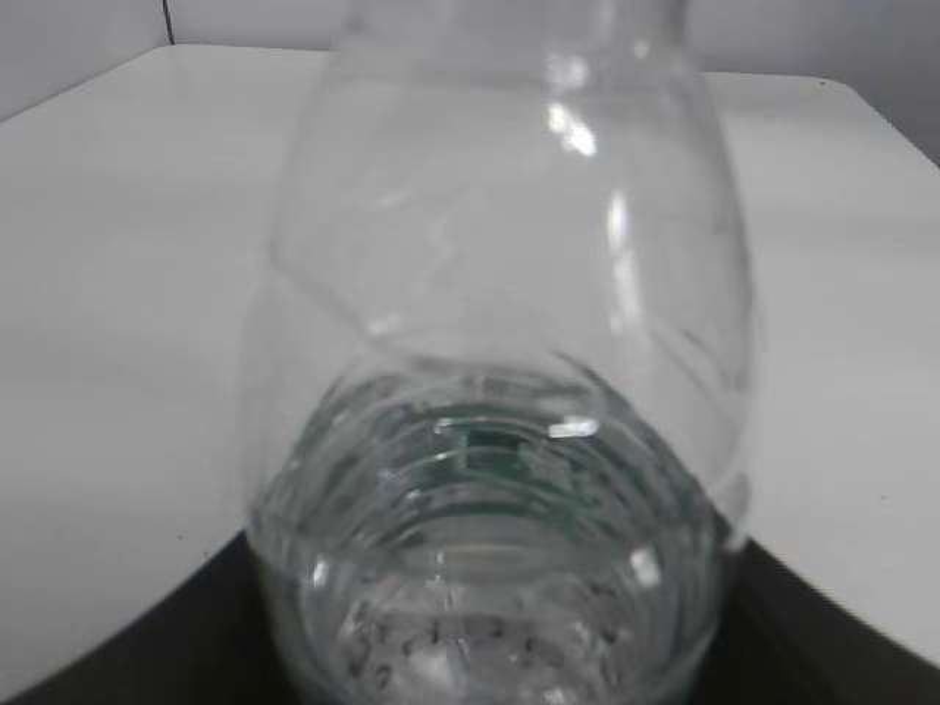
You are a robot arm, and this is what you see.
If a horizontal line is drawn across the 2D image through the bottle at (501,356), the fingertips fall below it.
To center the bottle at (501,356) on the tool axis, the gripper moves 9 mm to the right and 37 mm down.
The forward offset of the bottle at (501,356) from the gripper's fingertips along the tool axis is 164 mm.
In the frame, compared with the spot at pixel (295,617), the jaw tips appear higher.
